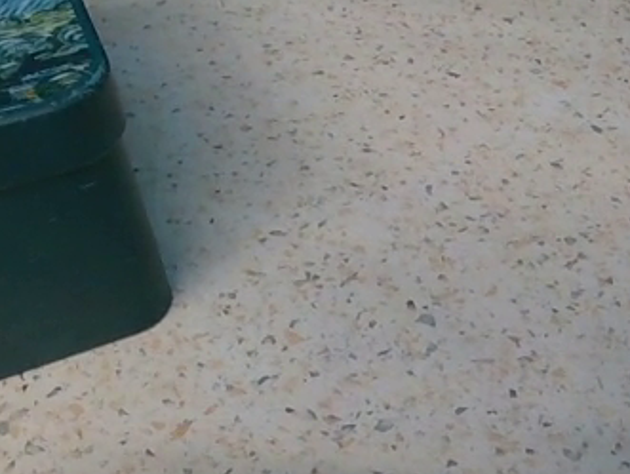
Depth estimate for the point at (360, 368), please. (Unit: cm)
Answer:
Approximately 19.6 centimeters.
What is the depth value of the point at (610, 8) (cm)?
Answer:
Approximately 32.2 centimeters.
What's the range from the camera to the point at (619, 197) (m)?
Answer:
Approximately 0.239 meters.
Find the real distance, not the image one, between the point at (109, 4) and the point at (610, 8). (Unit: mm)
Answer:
Approximately 210 millimeters.
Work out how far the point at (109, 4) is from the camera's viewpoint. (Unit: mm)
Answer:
Approximately 328 millimeters.
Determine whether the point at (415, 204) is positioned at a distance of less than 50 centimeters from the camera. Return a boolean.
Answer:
True
